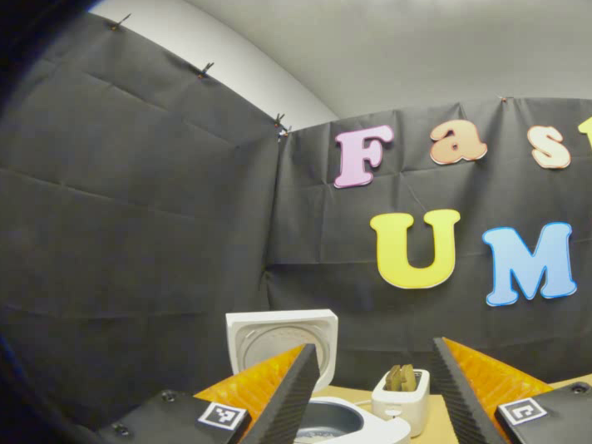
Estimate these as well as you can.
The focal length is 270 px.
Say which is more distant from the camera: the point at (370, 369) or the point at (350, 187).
The point at (350, 187) is the more distant one.
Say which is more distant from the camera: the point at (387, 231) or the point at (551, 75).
The point at (551, 75) is the more distant one.
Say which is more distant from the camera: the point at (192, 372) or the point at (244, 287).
The point at (244, 287) is the more distant one.
